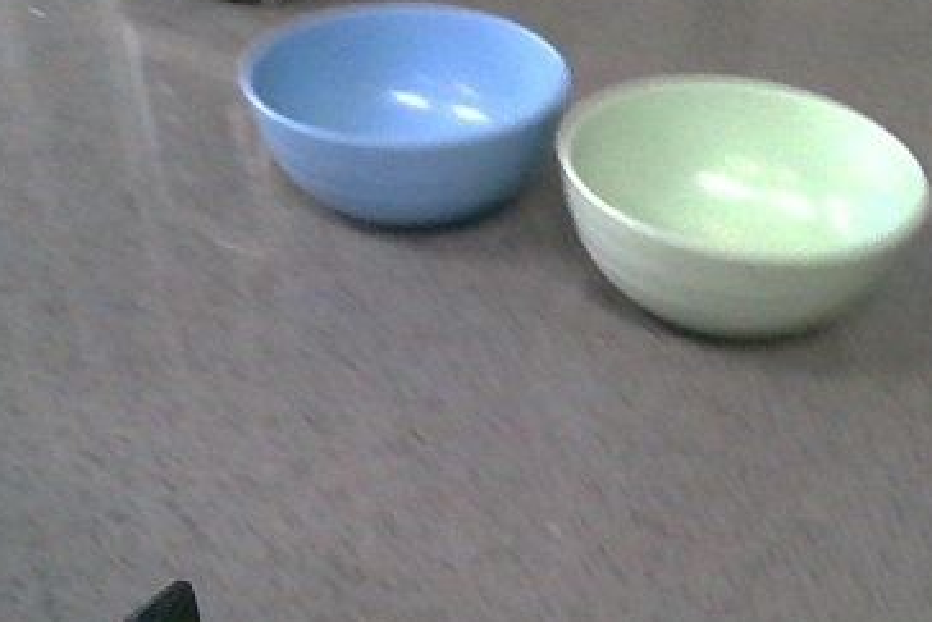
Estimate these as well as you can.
How far to the side of the end effector does the blue bowl at (408, 113) lie? Roughly is fine. Answer in a sentence.
I need to move sideways to line up with the blue bowl at (408, 113), and the move is 6 cm to the left.
What's the spacing between the jaw tips and the green bowl at (743, 206)? Roughly is fine. Answer in a sentence.
The green bowl at (743, 206) is located 36 cm from the end effector's fingertips.
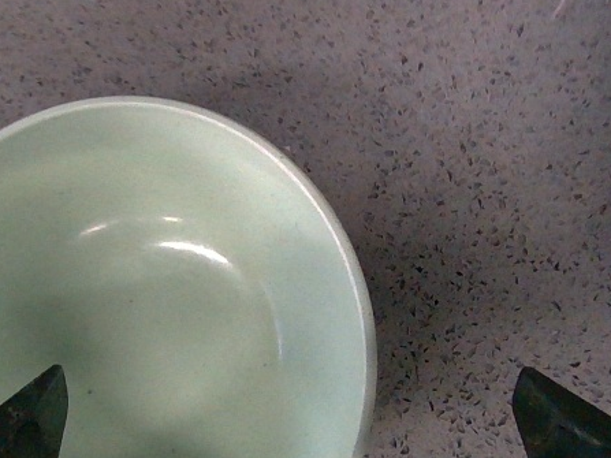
How far to the side of the end effector does the green bowl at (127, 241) lie? Roughly is fine. Answer in a sentence.
I need to move sideways to line up with the green bowl, and the move is 4 cm to the left.
